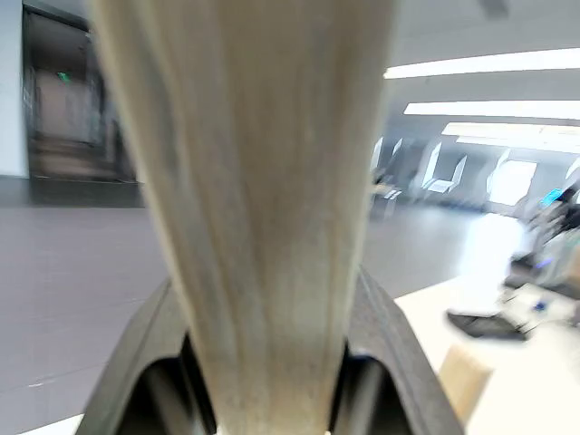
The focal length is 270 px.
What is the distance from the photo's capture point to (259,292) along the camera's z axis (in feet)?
0.178

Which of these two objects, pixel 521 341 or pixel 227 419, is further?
pixel 521 341

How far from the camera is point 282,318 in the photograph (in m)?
0.055

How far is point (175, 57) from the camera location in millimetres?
43

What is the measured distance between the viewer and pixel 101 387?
0.054 meters

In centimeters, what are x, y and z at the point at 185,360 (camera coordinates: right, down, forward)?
(-2.1, 2.8, 5.7)

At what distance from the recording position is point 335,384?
0.061 metres

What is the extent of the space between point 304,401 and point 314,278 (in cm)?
3.1

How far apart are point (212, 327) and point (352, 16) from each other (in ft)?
0.194

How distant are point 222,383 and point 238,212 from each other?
3.9 cm

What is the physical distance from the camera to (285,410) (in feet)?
0.210

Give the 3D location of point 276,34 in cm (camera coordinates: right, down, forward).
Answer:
(-0.1, -2.9, 4.2)

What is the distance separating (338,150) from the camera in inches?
1.92

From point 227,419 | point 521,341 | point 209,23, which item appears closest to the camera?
point 209,23

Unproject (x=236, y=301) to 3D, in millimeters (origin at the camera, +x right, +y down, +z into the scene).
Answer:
(-10, 15, 54)

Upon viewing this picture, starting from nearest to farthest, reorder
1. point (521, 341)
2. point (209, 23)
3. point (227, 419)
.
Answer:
point (209, 23)
point (227, 419)
point (521, 341)

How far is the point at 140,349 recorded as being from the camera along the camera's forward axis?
5.7cm

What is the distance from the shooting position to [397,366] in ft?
0.178

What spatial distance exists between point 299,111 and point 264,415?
0.067 m

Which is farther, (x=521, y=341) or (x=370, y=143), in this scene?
(x=521, y=341)

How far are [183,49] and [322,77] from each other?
0.022m

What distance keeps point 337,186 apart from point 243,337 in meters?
0.036
